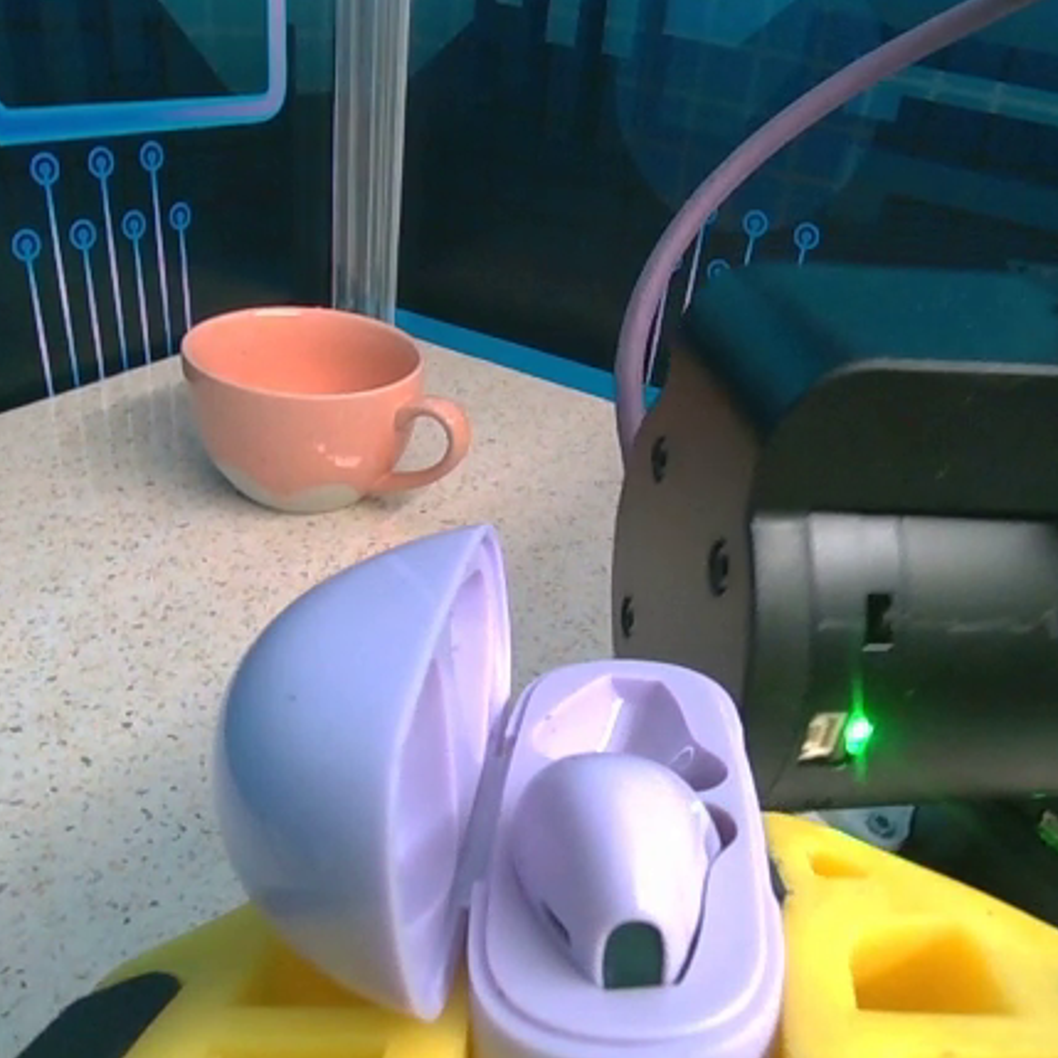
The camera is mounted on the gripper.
Does the lilac earbud at pixel column 615, row 839 fail to be nearer the camera than the salmon-pink ceramic cup at pixel column 329, row 371?
no

Does reaching the salmon-pink ceramic cup at pixel column 329, row 371 with the camera take a longer move than reaching the lilac earbud at pixel column 615, row 839?
yes

For someone opposite the camera, to bring the salmon-pink ceramic cup at pixel column 329, row 371 closer to the lilac earbud at pixel column 615, row 839, should I say move it to your left or right?
left

Say someone nudges the salmon-pink ceramic cup at pixel column 329, row 371 straight toward the middle of the picture. Would it slide left or right?
right

If the photo is cropped starting at the lower edge, would the salmon-pink ceramic cup at pixel column 329, row 371 be removed before the lilac earbud at pixel column 615, row 839?
no

